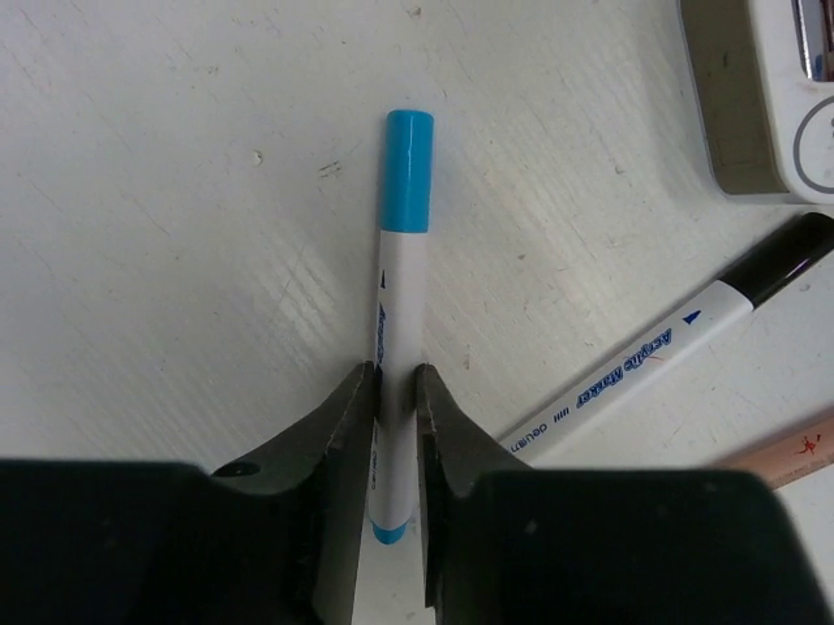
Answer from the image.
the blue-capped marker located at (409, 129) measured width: 1.2 cm
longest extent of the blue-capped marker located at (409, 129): 12.4 cm
